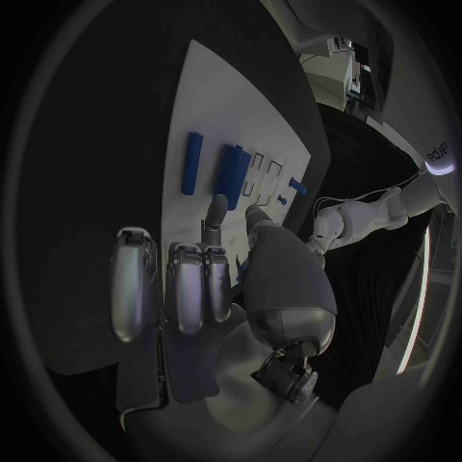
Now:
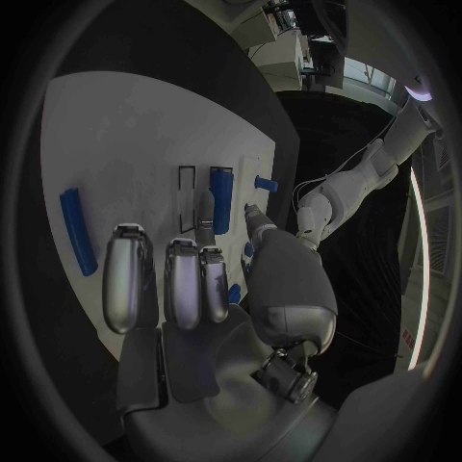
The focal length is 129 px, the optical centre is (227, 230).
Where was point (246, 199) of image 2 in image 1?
[280, 192]
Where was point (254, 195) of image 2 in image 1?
[287, 191]
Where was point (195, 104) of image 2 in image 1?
[271, 114]
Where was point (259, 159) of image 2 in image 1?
[296, 165]
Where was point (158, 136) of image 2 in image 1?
[248, 127]
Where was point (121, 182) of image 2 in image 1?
[222, 145]
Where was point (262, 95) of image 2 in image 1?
[310, 116]
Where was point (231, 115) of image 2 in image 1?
[288, 127]
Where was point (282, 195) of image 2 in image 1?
[304, 201]
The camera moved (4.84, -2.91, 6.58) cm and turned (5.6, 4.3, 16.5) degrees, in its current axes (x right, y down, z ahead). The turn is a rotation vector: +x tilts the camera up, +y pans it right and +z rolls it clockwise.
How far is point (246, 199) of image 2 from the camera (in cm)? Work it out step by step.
In image 1: (280, 192)
Lens distortion: too large to triangulate
Depth ≈ 23.4 cm
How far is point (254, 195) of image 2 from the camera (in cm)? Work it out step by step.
In image 1: (287, 191)
Lens distortion: too large to triangulate
Depth ≈ 25.5 cm
